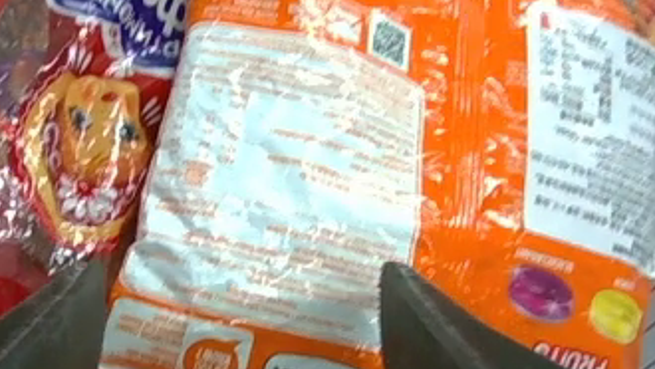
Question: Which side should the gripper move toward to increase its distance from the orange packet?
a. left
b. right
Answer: a. left

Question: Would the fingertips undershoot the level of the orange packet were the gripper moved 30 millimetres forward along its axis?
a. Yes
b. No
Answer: a. Yes

